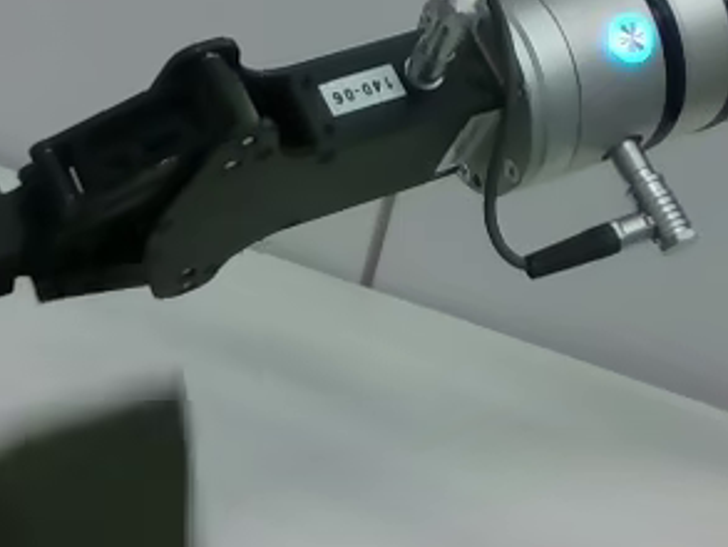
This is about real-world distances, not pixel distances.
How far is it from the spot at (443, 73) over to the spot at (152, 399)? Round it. Around 23 centimetres.
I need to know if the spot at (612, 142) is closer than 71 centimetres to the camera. Yes.
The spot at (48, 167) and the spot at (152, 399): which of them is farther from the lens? That's the spot at (152, 399).
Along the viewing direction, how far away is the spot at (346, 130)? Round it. The depth is 43 centimetres.
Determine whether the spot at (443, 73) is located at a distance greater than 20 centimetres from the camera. Yes.
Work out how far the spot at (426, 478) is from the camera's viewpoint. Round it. Maybe 61 centimetres.
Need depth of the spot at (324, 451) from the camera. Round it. Roughly 61 centimetres.
